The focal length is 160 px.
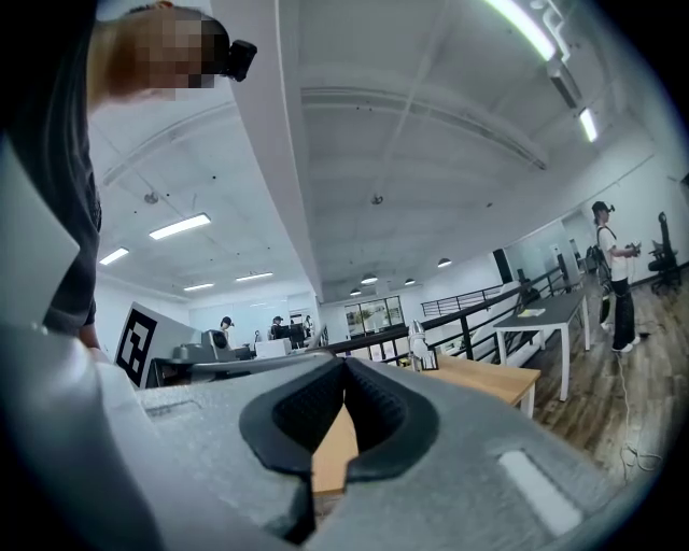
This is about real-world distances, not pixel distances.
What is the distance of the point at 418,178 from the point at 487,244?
3.647m

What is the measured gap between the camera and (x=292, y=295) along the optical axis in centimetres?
553.9

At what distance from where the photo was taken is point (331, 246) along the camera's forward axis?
523.4cm

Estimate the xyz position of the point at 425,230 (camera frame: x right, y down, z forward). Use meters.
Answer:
(2.779, -1.543, 5.192)

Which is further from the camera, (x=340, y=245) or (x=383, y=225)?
(x=340, y=245)

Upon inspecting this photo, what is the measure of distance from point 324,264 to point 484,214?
20.002ft

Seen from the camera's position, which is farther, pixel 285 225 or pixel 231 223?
pixel 231 223

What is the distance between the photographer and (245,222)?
3.247 m

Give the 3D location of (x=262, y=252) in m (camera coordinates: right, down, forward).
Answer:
(-2.646, -0.722, 4.765)

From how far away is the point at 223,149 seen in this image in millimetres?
1581

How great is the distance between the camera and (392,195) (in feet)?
10.928

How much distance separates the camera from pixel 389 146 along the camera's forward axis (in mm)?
2163

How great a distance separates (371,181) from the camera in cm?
288.0

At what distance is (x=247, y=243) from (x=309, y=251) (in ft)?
10.001

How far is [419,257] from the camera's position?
6974mm

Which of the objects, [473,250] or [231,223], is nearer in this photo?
[231,223]

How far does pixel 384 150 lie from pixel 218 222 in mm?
3653

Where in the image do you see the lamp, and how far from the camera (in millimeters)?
(417, 347), 483 millimeters
